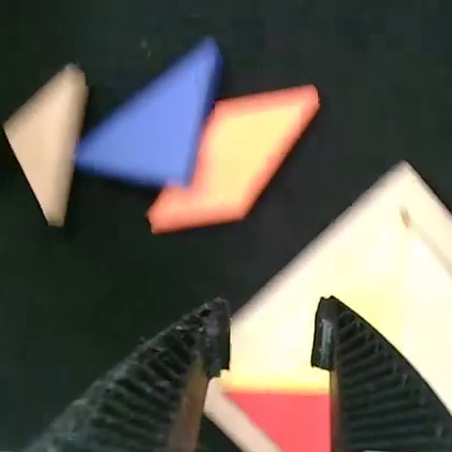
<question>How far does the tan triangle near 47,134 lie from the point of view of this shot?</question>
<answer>18.2 centimetres</answer>
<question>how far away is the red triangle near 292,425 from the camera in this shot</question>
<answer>20.6 centimetres</answer>
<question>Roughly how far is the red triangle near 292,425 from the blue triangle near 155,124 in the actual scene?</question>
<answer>13.3 centimetres</answer>
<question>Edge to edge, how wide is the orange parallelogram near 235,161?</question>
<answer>3.0 centimetres</answer>
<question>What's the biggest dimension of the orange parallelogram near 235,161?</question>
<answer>6.4 centimetres</answer>
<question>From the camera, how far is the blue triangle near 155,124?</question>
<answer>17.6 centimetres</answer>
